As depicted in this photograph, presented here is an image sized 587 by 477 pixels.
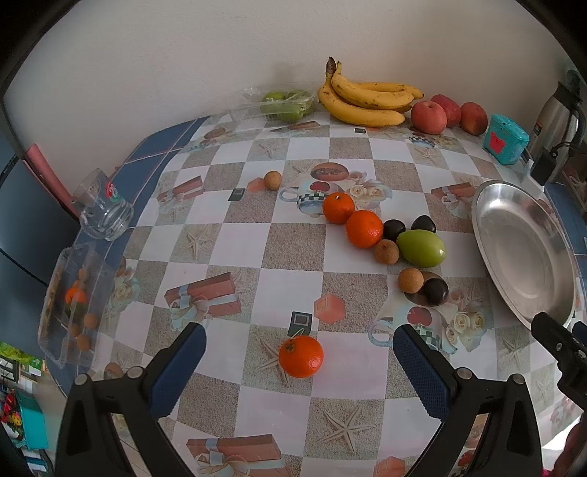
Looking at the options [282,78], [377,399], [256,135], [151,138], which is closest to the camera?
[377,399]

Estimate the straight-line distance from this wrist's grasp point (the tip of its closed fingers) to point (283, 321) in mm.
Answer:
86

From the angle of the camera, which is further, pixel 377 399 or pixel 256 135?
pixel 256 135

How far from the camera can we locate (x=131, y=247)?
0.964 ft

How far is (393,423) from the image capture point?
148mm

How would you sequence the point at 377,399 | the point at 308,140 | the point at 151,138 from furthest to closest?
the point at 151,138 → the point at 308,140 → the point at 377,399

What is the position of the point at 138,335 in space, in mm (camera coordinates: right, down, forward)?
(-200, 97, 220)

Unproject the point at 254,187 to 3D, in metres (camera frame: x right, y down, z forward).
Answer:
(-0.062, -0.102, 0.311)

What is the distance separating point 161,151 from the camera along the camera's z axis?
442 mm

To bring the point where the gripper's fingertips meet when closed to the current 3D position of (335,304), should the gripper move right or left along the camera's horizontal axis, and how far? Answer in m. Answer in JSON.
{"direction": "right", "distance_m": 0.037}

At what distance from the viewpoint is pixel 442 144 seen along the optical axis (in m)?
0.317

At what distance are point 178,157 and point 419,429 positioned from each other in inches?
22.17

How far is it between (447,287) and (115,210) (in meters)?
0.497

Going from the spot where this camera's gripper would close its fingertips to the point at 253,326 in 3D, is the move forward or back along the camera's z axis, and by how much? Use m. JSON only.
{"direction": "forward", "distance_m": 0.082}

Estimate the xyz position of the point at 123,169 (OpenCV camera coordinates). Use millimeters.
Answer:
(-483, -245, 450)

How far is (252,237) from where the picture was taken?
0.877 feet

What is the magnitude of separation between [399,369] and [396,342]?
3.95 inches

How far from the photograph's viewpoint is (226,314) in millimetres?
222

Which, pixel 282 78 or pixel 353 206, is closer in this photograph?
pixel 353 206

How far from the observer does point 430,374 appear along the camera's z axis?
2.63 inches

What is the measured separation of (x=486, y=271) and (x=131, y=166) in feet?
2.519

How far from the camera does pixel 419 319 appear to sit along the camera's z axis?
19.1 cm

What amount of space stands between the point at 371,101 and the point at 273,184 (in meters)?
0.253

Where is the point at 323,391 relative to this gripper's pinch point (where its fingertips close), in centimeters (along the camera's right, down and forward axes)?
(2.3, 8.4, 4.4)

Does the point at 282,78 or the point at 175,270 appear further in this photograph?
the point at 282,78

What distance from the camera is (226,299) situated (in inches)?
9.08

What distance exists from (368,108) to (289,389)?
453mm
